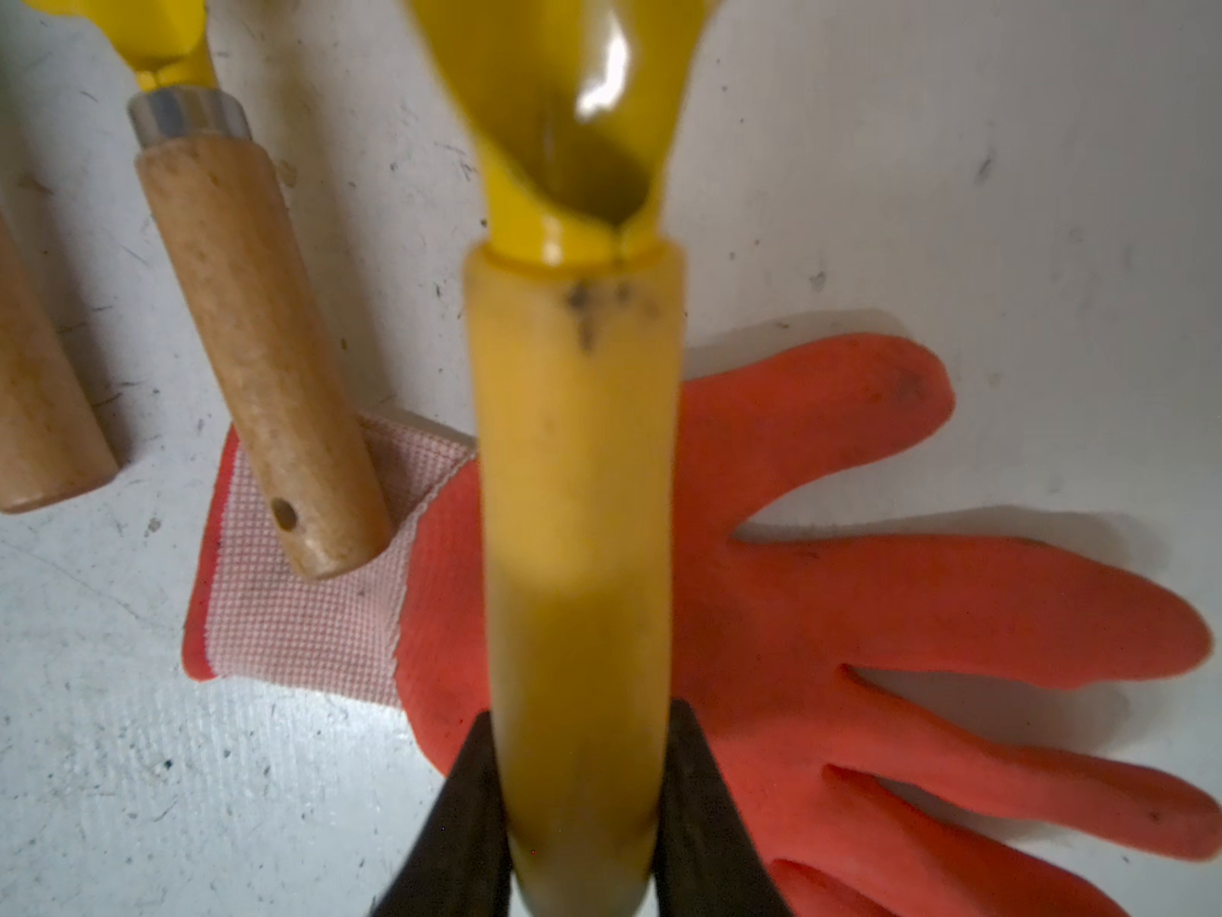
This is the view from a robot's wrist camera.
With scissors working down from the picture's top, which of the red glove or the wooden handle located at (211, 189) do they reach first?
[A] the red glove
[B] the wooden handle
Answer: B
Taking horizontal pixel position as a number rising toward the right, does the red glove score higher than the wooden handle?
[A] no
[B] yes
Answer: B
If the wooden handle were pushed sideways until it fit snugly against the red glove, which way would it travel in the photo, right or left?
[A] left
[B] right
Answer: B
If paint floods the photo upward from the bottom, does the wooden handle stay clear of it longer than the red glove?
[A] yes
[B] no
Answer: A
